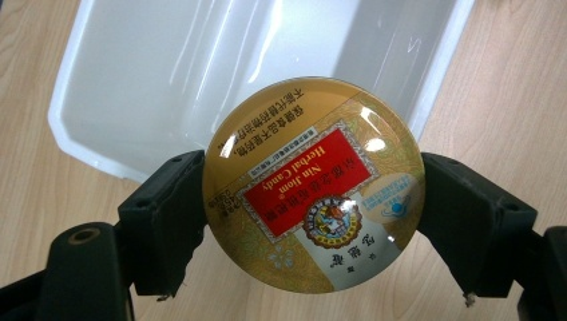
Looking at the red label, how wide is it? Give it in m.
0.014 m.
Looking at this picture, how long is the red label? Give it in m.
0.035 m.
